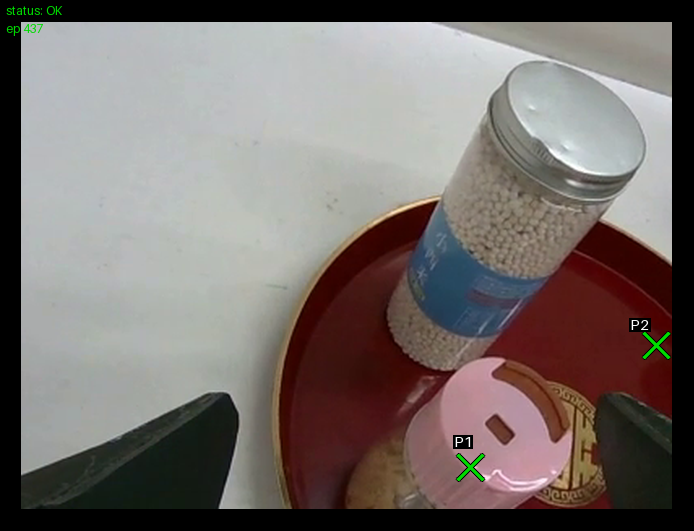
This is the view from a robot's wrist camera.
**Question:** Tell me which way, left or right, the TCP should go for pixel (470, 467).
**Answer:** Right.

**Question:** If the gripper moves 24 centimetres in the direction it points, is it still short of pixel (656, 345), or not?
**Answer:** Nope.

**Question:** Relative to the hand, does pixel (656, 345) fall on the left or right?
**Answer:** Right.

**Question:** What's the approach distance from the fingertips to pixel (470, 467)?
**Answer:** About 0.9 centimetres.

